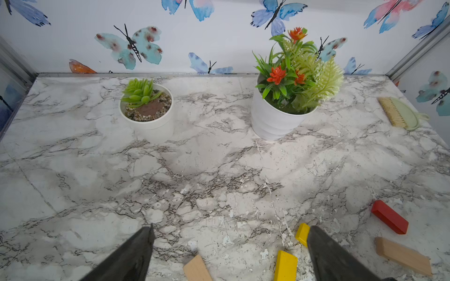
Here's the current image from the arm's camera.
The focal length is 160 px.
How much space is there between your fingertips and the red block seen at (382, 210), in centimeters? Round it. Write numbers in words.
Forty centimetres

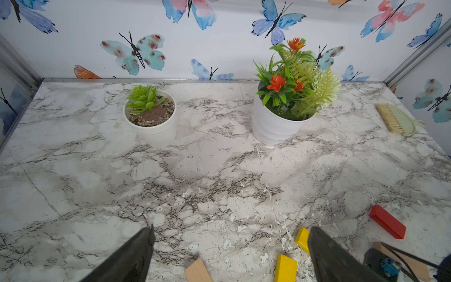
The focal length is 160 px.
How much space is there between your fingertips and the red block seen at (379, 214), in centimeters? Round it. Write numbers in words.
Forty-one centimetres

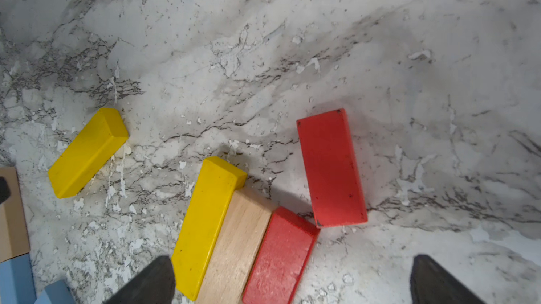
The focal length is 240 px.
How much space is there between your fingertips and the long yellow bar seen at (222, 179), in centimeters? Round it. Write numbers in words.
Nine centimetres

